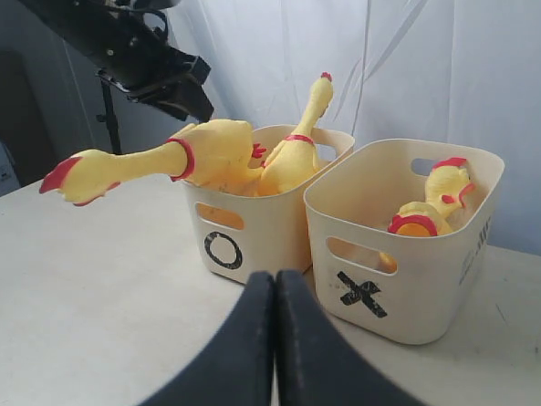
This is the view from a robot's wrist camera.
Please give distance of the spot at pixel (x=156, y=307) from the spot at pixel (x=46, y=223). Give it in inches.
About 14.1in
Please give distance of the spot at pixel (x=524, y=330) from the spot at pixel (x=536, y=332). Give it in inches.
About 0.5in
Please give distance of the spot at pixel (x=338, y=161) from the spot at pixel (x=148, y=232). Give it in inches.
About 13.6in
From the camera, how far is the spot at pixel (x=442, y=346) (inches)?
About 18.8in
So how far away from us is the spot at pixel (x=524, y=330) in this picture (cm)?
About 48.5cm
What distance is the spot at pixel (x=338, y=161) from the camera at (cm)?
About 58.7cm
